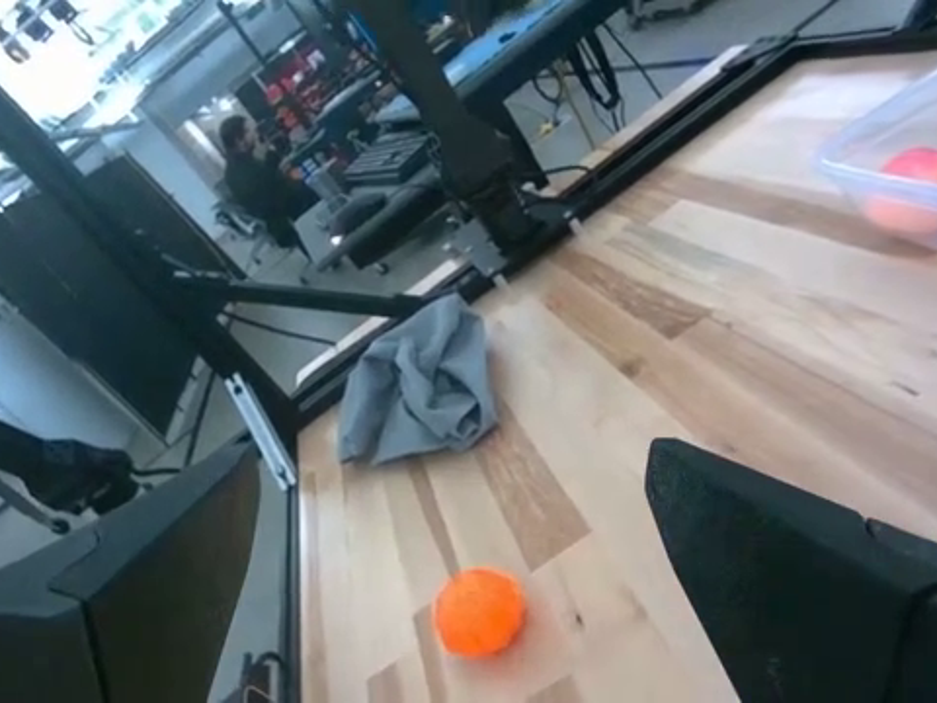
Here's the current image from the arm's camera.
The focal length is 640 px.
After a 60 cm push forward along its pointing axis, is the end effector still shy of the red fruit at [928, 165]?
No.

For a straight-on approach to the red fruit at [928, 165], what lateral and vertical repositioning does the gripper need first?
31.7 cm to the right; 2.9 cm up.

